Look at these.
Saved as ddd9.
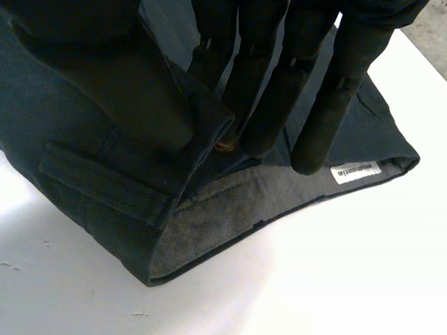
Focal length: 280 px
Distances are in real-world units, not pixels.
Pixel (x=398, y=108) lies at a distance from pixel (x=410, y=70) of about 0.132 m.
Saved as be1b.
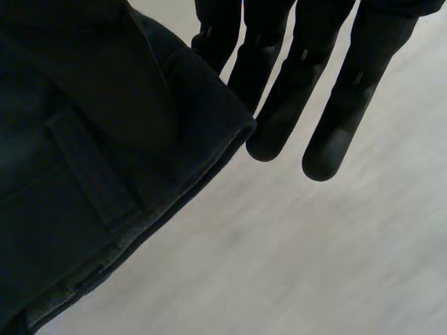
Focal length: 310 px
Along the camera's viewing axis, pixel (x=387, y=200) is 0.494 m out.
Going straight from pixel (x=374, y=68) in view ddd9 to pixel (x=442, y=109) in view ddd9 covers 0.151 m.
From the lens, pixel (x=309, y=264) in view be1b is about 0.492 m away.
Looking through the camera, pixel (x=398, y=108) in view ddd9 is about 0.444 m away.
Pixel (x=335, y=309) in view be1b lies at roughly 0.475 m from the camera.
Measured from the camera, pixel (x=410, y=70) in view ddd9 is 0.516 m away.
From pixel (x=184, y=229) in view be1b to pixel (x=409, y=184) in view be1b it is 0.375 m.
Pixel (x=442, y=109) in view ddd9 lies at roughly 0.495 m from the camera.
